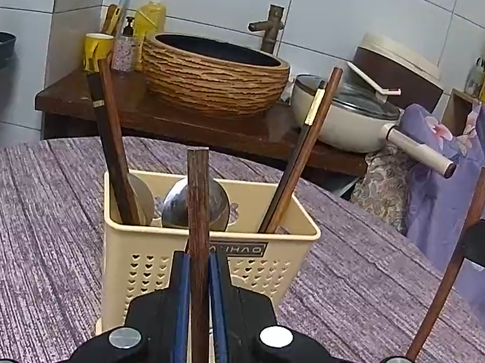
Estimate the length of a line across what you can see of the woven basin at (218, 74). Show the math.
Physical span ≈ 34.3 cm
Edge pixels: (140, 59), (279, 95)
Span in pixels = sqrt((279 - 140)^2 + (95 - 59)^2) = 144 px
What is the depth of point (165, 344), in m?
0.078
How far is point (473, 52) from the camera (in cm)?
118.4
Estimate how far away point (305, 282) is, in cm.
44.5
